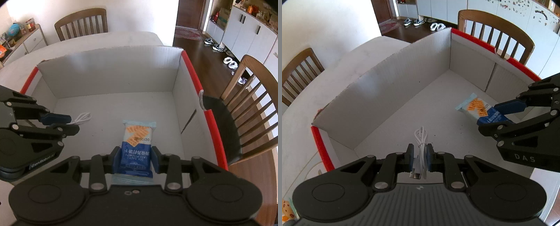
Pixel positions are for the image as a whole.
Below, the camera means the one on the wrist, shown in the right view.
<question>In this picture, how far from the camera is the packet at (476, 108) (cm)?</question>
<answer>Seen from the camera, the packet at (476, 108) lies at a depth of 17.9 cm.</answer>
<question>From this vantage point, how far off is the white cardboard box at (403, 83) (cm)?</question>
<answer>From where the picture was taken, the white cardboard box at (403, 83) is about 21.4 cm away.</answer>
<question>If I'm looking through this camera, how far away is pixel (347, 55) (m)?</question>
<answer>From the lens, pixel (347, 55) is about 0.389 m away.</answer>
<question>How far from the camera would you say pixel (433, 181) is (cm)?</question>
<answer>From the lens, pixel (433, 181) is about 17.8 cm away.</answer>
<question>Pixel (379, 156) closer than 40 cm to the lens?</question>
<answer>Yes</answer>
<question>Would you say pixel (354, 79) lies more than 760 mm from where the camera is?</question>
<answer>No</answer>
